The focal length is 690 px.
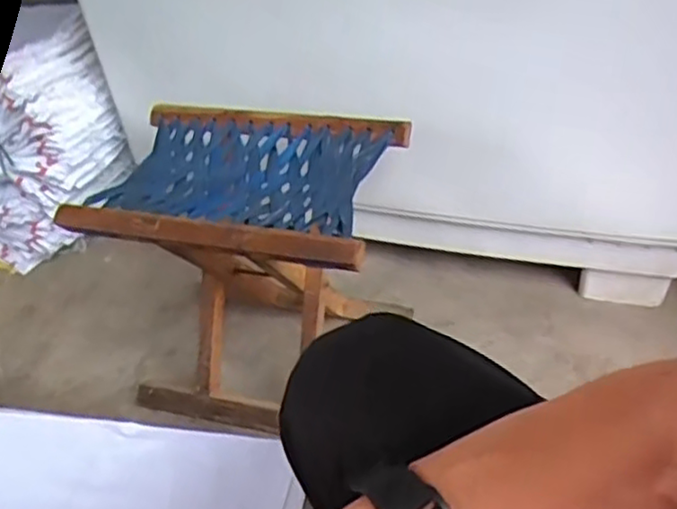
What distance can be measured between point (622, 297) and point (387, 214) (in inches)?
12.42

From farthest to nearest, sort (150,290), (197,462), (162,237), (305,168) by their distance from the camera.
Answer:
(150,290), (305,168), (162,237), (197,462)

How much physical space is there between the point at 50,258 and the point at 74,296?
0.11m

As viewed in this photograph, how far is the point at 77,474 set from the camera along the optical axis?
1.595ft

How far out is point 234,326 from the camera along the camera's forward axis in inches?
37.29

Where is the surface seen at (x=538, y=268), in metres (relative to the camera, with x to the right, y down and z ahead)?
(0.253, 0.018, 0.881)

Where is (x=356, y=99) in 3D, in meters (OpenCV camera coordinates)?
(0.022, -0.181, 0.811)

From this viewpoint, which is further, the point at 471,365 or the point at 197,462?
the point at 197,462

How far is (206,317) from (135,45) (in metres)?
0.39

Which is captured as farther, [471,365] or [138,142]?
[138,142]

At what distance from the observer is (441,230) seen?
2.893 ft

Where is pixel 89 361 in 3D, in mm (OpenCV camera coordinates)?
(-334, 144, 930)

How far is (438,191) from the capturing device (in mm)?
851

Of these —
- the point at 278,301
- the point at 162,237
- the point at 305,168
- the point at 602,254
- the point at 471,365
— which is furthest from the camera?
the point at 278,301

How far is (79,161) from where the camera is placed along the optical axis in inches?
39.56

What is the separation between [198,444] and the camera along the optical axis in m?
0.49

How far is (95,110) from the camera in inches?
39.76

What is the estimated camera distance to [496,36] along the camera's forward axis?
593 millimetres

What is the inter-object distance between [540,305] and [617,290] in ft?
0.32

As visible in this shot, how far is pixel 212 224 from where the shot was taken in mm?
645

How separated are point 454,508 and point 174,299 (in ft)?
2.57

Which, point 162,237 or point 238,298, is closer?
point 162,237

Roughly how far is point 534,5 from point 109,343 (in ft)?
2.32
